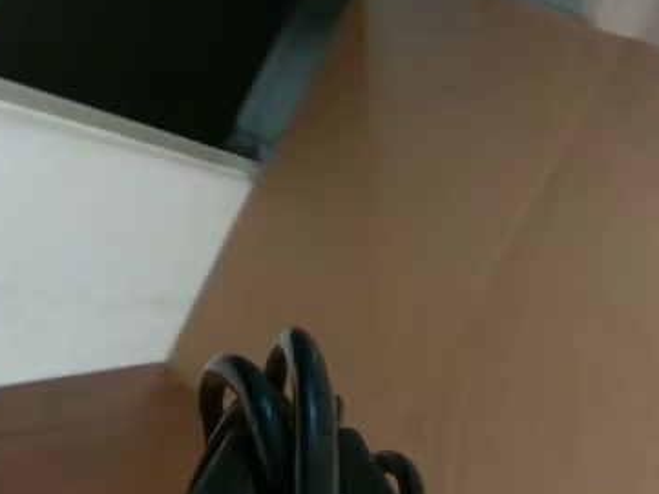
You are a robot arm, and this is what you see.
Operator: What's the z-distance of the point at (x=486, y=48) from the camera in centimetres?
Robot: 84.0 centimeters
Operator: How far back from the point at (x=128, y=126) is the point at (x=380, y=192) along the optical axis in centimetres?
Robot: 12.3 centimeters
Operator: How far into the scene is the point at (x=588, y=307), counting from the camera in centimetres?
Robot: 76.3 centimeters
Operator: Determine the distance from the point at (x=512, y=299) to the point at (x=610, y=4). Give it in centimetres.
Robot: 199.7 centimeters
Operator: Give me the range from the camera to the point at (x=451, y=20). Give it in centimetres.
Robot: 86.3 centimeters
Operator: Estimate how far the point at (x=588, y=307) lies from the point at (x=451, y=20) in the physical scene. Give it in centimetres.
Robot: 44.0 centimeters
